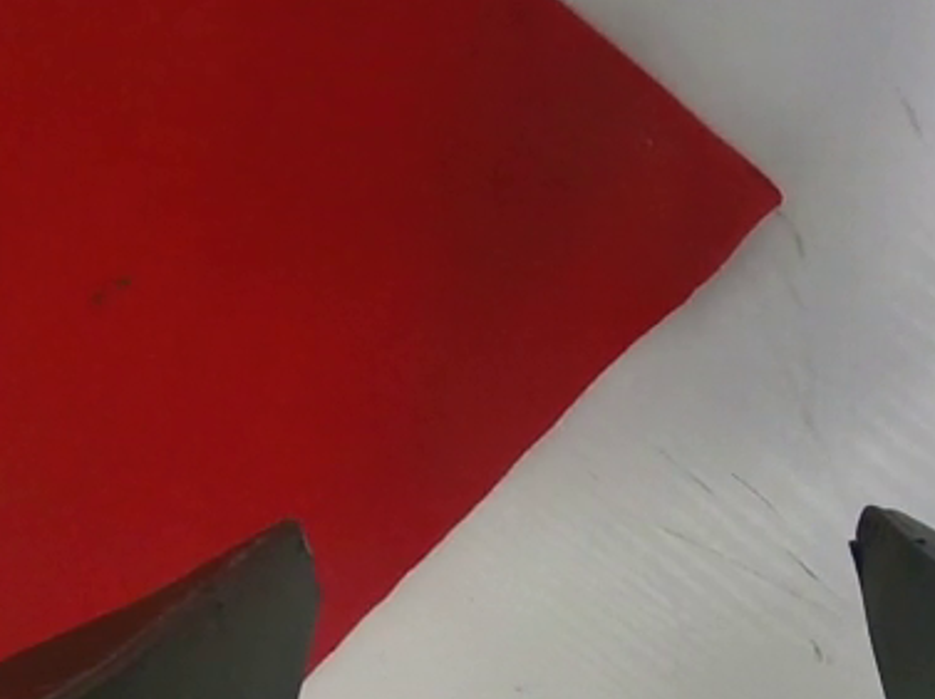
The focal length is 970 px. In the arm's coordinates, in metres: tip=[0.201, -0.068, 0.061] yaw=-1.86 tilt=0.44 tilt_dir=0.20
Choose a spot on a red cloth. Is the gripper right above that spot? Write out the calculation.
Red cloth: at (231, 206)
Going straight down, the gripper lands at: (651, 376)
Gap right in the image ~ -0.087 m
Gap up in the image ~ 0.032 m
Image right, in the arm's axes = (cos(yaw), sin(yaw)) = (cos(-1.86), sin(-1.86)) = (-0.285, -0.958)
Image up, in the arm's axes = (-sin(yaw), cos(yaw)) = (0.958, -0.285)
Move = gap right * image right + gap up * image up = -0.087 * (-0.285, -0.958) + 0.032 * (0.958, -0.285) = (0.055, 0.074) m
New position = tip + move = (0.201, -0.068) + (0.055, 0.074) = (0.256, 0.006) m
Length of the move = sqrt(0.055**2 + 0.074**2) = 0.092 m
Lined up (within 0.02 m)? 0.092 >= 0.02, so no
